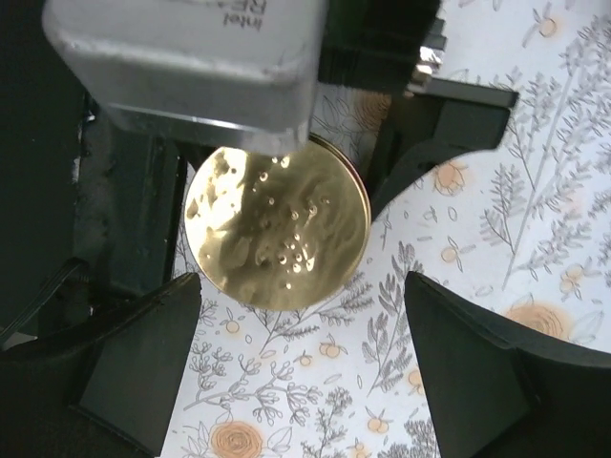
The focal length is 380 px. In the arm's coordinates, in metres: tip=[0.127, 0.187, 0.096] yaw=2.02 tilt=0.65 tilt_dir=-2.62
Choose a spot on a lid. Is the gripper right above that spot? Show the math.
Lid: pixel (277, 224)
Spot straight below the gripper: (306, 259)
Gap right in the picture: about -0.013 m
Gap up in the picture: about 0.016 m
Picture right, in the arm's axes = (cos(yaw), sin(yaw)) = (cos(2.02), sin(2.02)) = (-0.434, 0.901)
Picture up, in the arm's axes = (-sin(yaw), cos(yaw)) = (-0.901, -0.434)
Move = gap right * picture right + gap up * picture up = -0.013 * (-0.434, 0.901) + 0.016 * (-0.901, -0.434) = (-0.009, -0.019) m
New position = tip + move = (0.127, 0.187) + (-0.009, -0.019) = (0.118, 0.168) m
Length of the move = sqrt((-0.009)^2 + (-0.019)^2) = 0.021 m
Lined up (within 0.02 m)? 0.021 >= 0.02, so no
